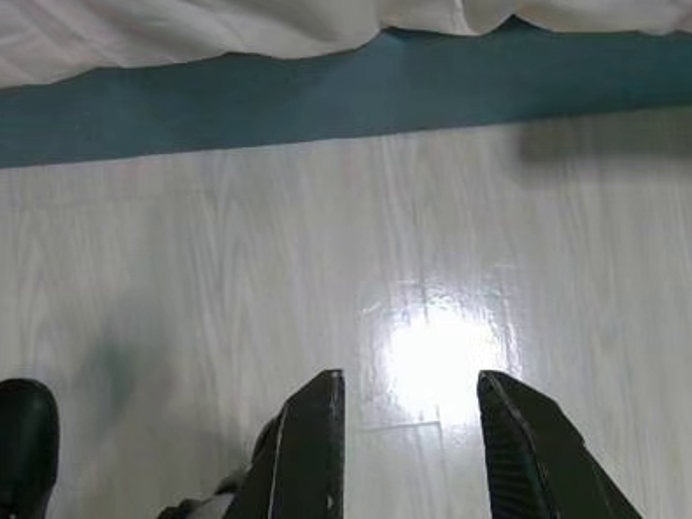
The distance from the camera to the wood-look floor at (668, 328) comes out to 26.9 inches.
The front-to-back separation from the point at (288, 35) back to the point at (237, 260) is 9.3 inches.
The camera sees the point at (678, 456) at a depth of 26.3 inches.
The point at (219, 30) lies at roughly 16.7 inches from the camera.
